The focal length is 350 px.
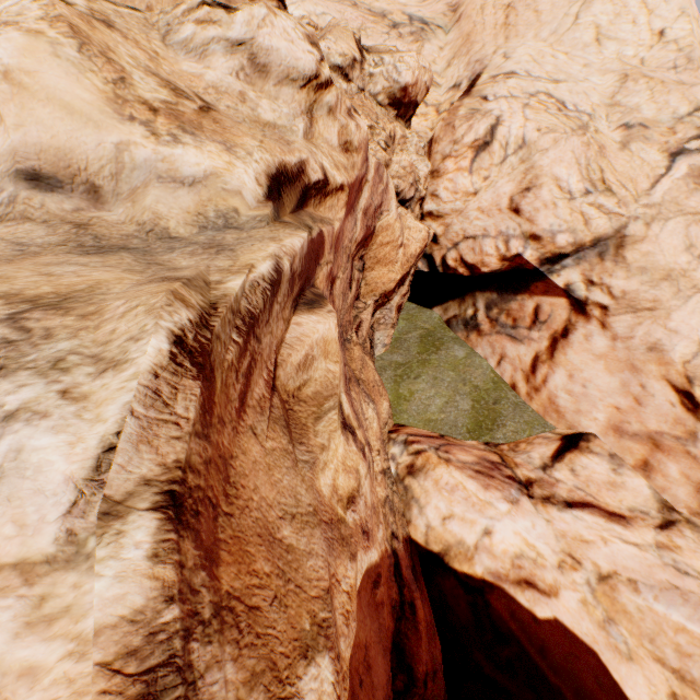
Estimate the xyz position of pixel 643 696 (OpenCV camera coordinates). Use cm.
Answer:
(619, 729, 738)

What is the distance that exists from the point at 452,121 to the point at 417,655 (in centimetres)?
1656

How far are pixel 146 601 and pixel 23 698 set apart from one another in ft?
1.29

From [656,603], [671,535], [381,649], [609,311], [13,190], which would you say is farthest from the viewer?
[609,311]

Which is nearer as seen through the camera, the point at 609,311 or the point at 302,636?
the point at 302,636

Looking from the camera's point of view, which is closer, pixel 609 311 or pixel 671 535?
pixel 671 535

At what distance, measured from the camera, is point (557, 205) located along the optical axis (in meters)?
11.5

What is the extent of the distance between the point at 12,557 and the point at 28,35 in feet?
16.9

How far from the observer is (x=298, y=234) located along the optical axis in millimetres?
4129

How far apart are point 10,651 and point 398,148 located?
1554cm

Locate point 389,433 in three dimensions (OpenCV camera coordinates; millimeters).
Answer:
(1300, 2725, 11398)

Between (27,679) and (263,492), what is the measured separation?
1.77 metres

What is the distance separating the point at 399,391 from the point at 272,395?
10.5 m

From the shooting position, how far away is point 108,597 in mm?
1359

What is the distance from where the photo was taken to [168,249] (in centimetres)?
346

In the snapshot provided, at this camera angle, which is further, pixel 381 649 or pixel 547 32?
pixel 547 32

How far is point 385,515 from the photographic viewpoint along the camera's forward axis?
7844 millimetres

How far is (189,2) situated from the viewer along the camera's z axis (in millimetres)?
5457

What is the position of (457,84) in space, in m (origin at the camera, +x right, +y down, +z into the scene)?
(5.28, -13.00, 17.16)

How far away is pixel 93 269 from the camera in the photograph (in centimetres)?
267

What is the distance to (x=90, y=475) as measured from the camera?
1558mm

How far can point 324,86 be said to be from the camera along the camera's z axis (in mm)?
6121

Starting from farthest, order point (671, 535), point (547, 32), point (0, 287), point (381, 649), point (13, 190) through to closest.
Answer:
1. point (547, 32)
2. point (671, 535)
3. point (381, 649)
4. point (13, 190)
5. point (0, 287)
